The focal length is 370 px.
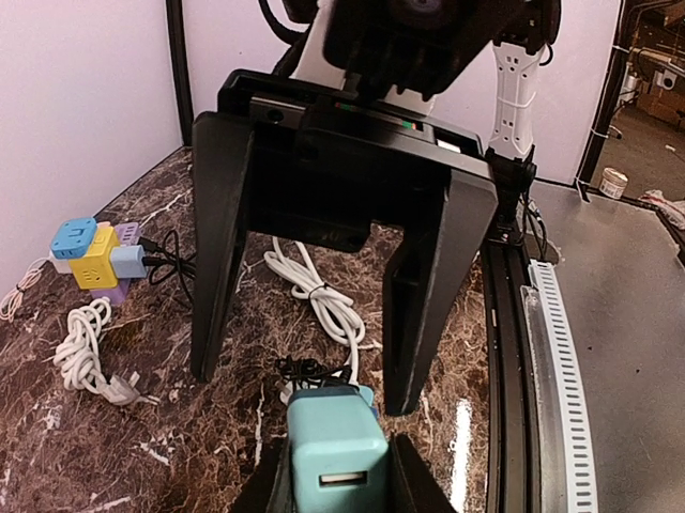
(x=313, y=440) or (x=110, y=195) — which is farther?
(x=110, y=195)

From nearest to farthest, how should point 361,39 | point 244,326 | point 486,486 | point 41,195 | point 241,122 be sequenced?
point 361,39 → point 241,122 → point 486,486 → point 244,326 → point 41,195

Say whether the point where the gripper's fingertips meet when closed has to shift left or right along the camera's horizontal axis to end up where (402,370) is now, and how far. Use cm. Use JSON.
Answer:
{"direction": "right", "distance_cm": 1.9}

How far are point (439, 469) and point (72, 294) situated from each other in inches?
21.10

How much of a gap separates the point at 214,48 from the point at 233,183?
0.873m

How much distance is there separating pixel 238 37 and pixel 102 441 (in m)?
0.842

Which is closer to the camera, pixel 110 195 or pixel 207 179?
pixel 207 179

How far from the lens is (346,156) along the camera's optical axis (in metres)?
0.119

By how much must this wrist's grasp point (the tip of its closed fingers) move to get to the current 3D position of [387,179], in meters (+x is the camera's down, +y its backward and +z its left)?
(-0.082, -0.033, -0.016)

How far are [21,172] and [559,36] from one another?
1050 millimetres

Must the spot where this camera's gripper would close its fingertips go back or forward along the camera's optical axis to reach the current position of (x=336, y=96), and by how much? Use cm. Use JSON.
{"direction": "forward", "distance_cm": 2.9}

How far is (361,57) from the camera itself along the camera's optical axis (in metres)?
0.089

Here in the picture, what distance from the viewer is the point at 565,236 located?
588 millimetres

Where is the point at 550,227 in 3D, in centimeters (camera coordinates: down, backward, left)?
(-5.9, -61.1, -41.0)

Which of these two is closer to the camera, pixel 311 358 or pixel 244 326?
pixel 311 358

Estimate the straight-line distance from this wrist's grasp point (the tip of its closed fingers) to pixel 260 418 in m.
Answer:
0.278

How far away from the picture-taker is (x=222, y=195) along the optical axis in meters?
0.101

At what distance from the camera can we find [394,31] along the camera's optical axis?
7.6 cm

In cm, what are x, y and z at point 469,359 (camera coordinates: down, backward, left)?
(11.8, -39.7, -15.8)

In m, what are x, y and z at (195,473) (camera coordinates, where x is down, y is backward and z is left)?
(0.202, -0.287, 0.130)

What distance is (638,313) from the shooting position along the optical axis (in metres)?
0.436

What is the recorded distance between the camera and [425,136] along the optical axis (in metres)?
0.122

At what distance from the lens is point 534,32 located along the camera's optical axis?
12.85 inches

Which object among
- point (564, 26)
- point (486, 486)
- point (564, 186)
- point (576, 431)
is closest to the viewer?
point (486, 486)

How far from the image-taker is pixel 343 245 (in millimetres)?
163

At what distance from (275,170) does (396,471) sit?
11.4cm

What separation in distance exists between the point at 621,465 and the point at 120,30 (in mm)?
1088
